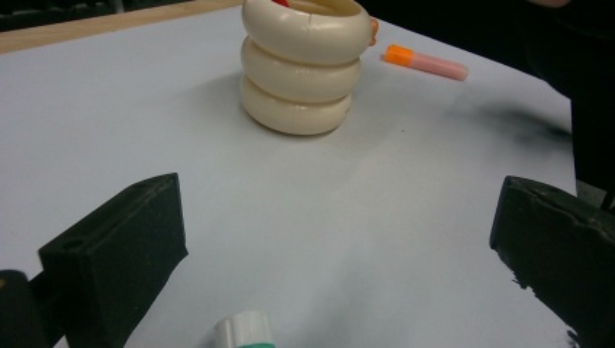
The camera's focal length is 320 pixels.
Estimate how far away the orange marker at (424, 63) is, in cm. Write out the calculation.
Physical span ≈ 11.8 cm
Edge pixels: (385, 51), (466, 76)
Span in the image = √((466 - 385)² + (76 - 51)²) = 85 px
Depth = focal length × physical span / span in the image = 320 × 11.8 / 85 = 44.4 cm
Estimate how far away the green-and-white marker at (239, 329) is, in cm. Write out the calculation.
Physical span ≈ 2.3 cm
Edge pixels: (215, 329), (269, 329)
Span in the image = 269 - 215 = 54 px
Depth = focal length × physical span / span in the image = 320 × 2.3 / 54 = 13.6 cm
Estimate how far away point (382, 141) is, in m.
0.293
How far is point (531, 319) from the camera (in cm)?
18.5
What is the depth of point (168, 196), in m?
0.081
